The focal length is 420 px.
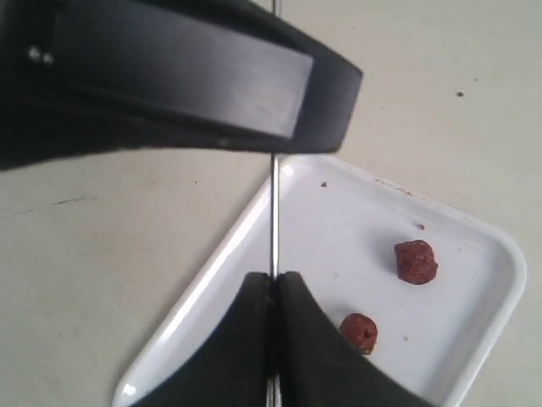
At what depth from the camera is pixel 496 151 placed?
0.970 feet

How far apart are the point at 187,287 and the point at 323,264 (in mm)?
117

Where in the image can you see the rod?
(273,220)

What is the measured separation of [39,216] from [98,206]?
0.086 m

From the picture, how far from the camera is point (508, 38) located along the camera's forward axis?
0.336 meters

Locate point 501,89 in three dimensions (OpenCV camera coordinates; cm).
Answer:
(17.5, -7.3, 31.7)

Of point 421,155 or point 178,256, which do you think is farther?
point 178,256

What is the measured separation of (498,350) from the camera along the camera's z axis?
0.241 meters

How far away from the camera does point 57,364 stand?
363 millimetres

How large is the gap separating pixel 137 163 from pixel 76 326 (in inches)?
6.53

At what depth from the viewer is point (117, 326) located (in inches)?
13.96

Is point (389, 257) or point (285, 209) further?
point (285, 209)

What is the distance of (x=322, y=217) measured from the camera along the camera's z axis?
322 millimetres

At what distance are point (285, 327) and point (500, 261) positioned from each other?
0.720 feet

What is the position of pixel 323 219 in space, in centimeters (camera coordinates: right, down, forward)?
(4.2, 2.5, 32.1)

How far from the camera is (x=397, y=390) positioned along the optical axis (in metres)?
0.065

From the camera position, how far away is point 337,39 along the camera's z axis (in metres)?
0.409

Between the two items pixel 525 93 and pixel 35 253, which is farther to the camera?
pixel 35 253
